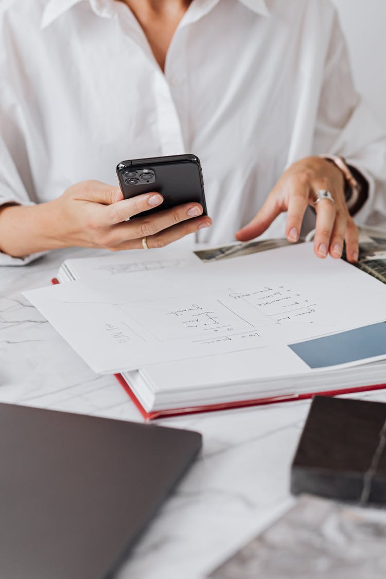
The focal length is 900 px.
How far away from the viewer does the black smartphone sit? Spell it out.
seventy-five centimetres
